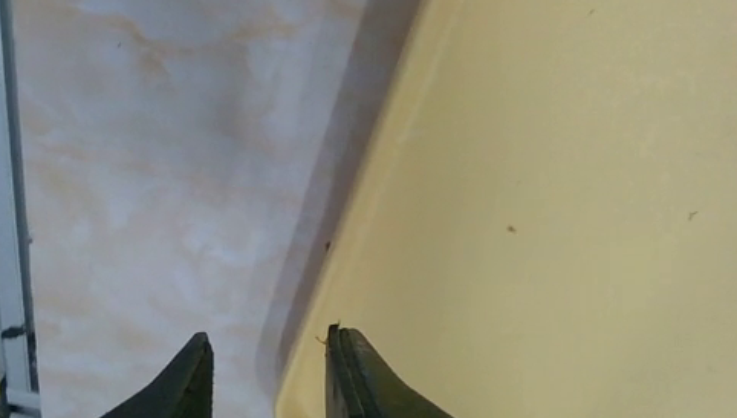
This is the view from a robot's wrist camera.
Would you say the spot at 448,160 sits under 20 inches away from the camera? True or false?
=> True.
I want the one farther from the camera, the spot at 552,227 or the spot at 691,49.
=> The spot at 552,227.
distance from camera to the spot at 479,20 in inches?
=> 5.8 inches.
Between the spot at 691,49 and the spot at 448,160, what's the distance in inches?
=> 2.2 inches.
